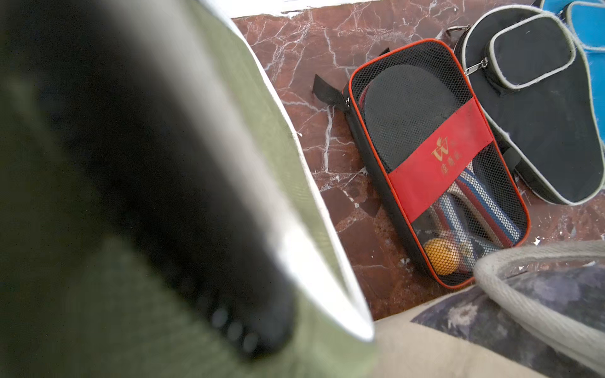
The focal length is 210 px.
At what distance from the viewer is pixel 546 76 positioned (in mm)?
298

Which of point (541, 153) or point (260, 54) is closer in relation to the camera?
point (260, 54)

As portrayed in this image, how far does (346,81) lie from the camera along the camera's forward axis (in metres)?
0.29

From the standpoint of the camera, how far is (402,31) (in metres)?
0.32

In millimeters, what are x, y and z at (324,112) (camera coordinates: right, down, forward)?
(29, -91, 274)

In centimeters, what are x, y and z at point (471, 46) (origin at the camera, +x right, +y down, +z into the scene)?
(24.4, -19.0, 30.3)

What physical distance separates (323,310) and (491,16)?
0.45 m

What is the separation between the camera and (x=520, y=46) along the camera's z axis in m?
0.30

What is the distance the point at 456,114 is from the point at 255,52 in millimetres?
269

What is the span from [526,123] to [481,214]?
155 millimetres

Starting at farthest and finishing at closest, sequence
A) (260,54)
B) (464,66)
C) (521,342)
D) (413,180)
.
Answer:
1. (464,66)
2. (260,54)
3. (413,180)
4. (521,342)

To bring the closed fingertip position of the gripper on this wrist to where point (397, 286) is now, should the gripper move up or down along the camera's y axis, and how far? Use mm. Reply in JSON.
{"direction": "down", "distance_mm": 64}

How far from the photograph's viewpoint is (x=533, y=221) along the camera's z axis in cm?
32.0

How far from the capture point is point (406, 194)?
24.3cm

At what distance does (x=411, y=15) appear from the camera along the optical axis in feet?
1.06

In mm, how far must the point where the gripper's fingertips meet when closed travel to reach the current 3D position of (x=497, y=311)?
138

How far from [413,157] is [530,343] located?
17.6cm

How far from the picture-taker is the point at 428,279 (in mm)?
272

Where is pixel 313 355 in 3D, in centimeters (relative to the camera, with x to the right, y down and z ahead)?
(0.4, 4.7, 6.4)

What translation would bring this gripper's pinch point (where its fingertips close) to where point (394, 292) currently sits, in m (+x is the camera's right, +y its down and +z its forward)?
(0.114, 0.070, 0.165)

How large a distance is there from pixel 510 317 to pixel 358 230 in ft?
0.48

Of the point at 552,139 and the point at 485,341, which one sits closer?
the point at 485,341

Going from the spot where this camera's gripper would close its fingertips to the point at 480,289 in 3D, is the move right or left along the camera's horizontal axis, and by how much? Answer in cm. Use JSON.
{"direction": "right", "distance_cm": 13.8}

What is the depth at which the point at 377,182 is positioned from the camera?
25.7cm

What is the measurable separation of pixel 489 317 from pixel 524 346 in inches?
0.88

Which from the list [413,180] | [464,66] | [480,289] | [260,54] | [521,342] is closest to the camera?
[521,342]
